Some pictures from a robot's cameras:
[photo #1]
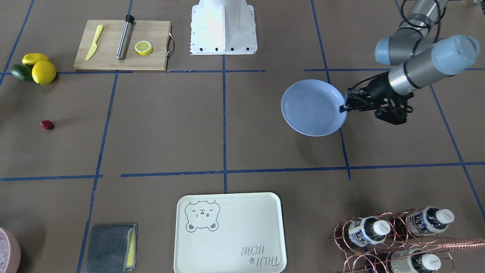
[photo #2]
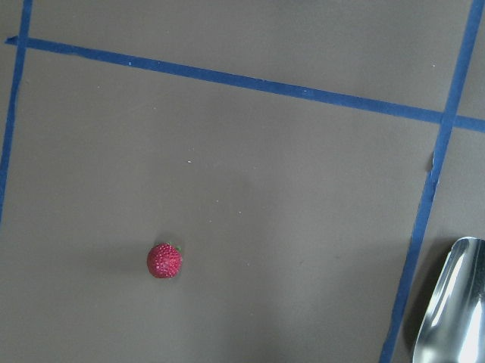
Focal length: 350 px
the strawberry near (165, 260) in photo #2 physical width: 3.1 cm.
